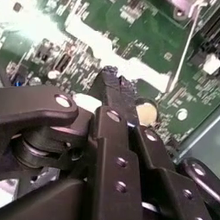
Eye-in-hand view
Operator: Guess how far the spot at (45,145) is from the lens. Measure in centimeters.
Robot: 10.8
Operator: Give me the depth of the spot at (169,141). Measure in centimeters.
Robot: 24.9
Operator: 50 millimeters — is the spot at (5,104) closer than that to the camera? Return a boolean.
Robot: false
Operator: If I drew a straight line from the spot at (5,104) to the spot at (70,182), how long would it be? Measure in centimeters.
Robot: 2.9
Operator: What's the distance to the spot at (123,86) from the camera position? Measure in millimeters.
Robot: 159
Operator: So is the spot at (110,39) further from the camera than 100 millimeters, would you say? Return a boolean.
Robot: true
